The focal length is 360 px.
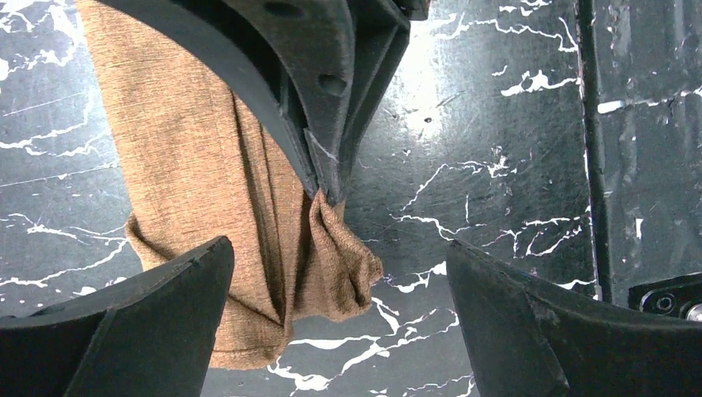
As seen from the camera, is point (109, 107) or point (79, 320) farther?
point (109, 107)

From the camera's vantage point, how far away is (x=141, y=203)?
0.19 metres

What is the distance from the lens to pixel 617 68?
19.9cm

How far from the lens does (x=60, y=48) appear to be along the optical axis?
0.19 m

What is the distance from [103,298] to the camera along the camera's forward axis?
0.08 metres

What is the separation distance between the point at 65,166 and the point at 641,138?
1.089 feet

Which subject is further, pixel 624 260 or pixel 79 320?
pixel 624 260

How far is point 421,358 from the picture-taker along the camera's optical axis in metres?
0.22

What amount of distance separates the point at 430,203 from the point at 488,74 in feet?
0.26

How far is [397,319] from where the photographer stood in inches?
8.62

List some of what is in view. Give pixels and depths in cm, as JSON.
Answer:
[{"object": "brown napkin", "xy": [190, 165], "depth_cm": 18.8}]

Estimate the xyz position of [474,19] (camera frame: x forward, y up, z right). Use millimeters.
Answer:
(191, 98, 70)

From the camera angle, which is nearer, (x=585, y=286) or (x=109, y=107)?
(x=109, y=107)

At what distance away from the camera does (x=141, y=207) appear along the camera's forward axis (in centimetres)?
18.9

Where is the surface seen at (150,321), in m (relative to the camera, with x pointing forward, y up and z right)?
(0.086, -0.029, -0.047)

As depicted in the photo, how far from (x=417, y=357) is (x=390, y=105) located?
155 millimetres

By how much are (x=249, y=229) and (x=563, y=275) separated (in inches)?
7.40

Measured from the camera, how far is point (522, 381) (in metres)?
0.09
